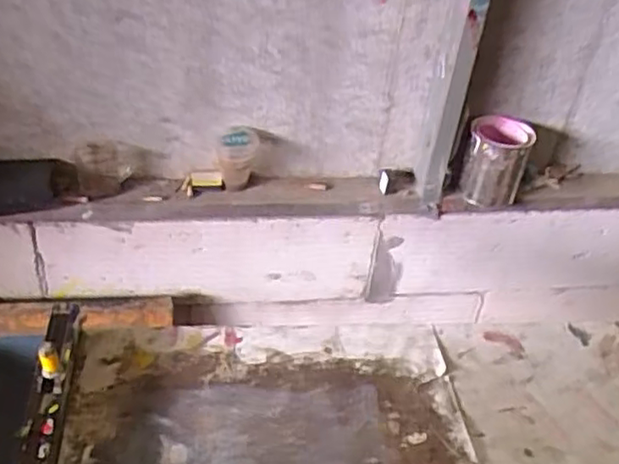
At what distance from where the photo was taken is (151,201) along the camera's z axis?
3.667 feet

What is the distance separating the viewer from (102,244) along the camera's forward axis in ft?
3.739

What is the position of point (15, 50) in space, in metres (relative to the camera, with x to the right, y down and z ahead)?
(-0.443, -0.274, 0.999)

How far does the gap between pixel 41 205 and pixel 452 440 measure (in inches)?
31.10

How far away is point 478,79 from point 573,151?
0.299 metres

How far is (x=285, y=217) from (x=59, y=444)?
67.1 centimetres

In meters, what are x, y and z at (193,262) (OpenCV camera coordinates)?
(-0.206, 0.053, 1.180)

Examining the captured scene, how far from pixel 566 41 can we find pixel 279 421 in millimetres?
876

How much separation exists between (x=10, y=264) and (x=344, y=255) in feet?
1.930

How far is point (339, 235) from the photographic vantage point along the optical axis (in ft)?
4.006

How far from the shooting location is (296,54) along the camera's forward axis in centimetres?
105.4

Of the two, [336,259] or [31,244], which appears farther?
[336,259]

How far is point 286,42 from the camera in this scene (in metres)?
1.026

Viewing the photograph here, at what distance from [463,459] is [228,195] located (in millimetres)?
659

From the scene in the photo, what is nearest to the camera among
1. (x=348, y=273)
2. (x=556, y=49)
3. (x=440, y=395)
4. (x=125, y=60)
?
(x=440, y=395)

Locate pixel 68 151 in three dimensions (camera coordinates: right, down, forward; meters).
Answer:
(-0.397, -0.132, 1.092)

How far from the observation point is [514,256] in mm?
1328

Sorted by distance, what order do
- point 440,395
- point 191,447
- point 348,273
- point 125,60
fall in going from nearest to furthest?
1. point 191,447
2. point 440,395
3. point 125,60
4. point 348,273

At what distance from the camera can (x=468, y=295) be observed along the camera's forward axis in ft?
4.477

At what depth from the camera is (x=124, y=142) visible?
3.660ft

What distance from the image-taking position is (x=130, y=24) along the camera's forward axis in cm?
101.0

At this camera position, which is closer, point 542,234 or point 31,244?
point 31,244

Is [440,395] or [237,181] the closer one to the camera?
[440,395]
